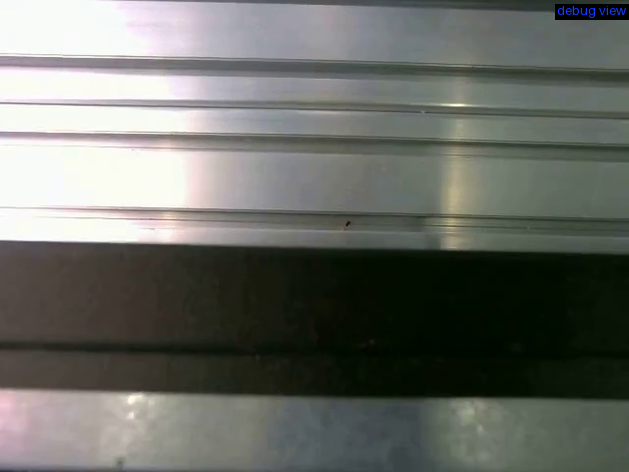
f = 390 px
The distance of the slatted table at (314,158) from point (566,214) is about 135 mm.
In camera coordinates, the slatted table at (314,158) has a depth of 204 mm.
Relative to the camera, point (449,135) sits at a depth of 201 mm.
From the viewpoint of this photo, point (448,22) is 193 mm away.
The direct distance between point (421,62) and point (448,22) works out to 25 mm.
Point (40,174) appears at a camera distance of 203 mm.
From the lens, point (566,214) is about 201 mm away.
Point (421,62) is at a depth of 194 mm.
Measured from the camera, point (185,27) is 194 mm away.
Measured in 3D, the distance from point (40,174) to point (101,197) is 34 mm.
